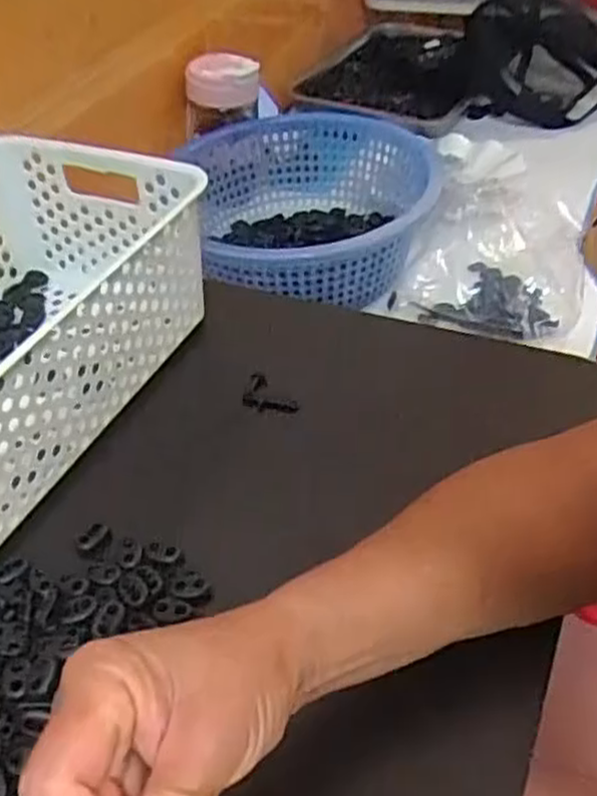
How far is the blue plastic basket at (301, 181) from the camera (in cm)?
75.0
